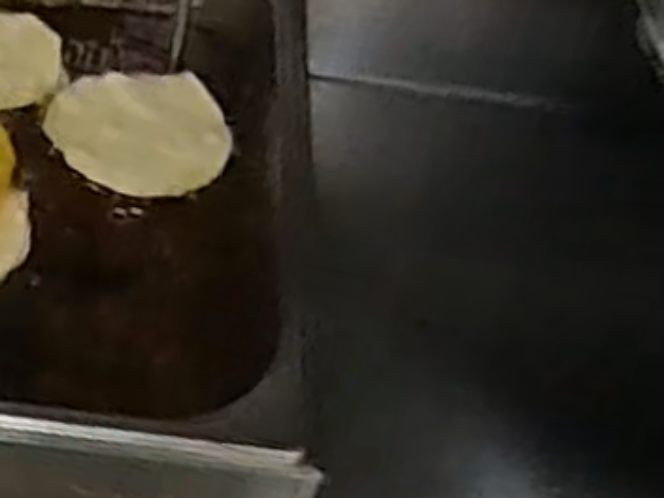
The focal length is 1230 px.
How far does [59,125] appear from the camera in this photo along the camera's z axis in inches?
23.64

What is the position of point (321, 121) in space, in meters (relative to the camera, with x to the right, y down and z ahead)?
(-0.009, -0.084, 0.842)

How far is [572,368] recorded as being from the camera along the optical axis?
2.538ft

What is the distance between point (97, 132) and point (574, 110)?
12.10 inches

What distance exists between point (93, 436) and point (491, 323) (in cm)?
39.8

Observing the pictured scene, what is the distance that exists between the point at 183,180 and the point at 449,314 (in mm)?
268

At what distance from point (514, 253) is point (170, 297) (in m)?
0.28

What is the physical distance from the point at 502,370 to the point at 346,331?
103mm

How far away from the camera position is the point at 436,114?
819 millimetres

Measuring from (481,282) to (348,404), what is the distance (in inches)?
4.61

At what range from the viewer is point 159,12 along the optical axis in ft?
2.23

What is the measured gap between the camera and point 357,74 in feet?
2.74

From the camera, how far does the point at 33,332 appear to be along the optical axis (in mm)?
565

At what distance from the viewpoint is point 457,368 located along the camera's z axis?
0.81m

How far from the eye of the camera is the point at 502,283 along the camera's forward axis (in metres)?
0.80

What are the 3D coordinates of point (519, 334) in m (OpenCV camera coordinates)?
(0.109, 0.053, 0.792)

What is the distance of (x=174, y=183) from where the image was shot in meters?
0.60

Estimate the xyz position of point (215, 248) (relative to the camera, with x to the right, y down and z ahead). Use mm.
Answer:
(-55, -1, 588)

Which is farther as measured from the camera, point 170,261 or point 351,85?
point 351,85
